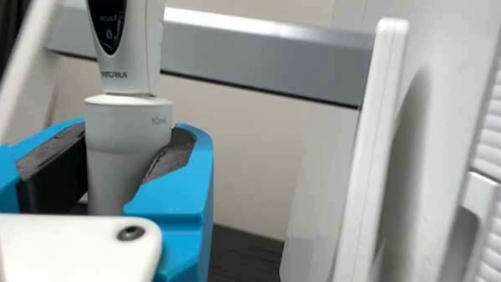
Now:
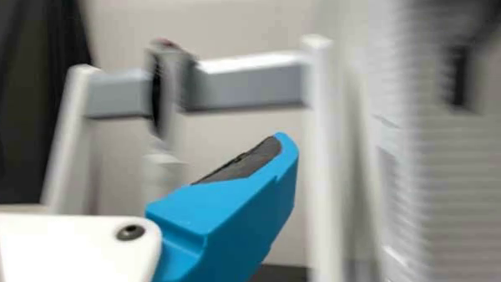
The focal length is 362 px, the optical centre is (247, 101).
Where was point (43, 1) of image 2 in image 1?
out of view
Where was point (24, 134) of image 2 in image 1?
out of view
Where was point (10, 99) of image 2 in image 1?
out of view
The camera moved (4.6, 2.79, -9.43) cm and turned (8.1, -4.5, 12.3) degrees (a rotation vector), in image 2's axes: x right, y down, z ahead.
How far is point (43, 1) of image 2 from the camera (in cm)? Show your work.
In image 1: out of view, so can't triangulate
Depth by eye ≈ 114.2 cm
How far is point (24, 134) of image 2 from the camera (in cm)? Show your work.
In image 1: out of view, so can't triangulate
Depth by eye ≈ 109.6 cm
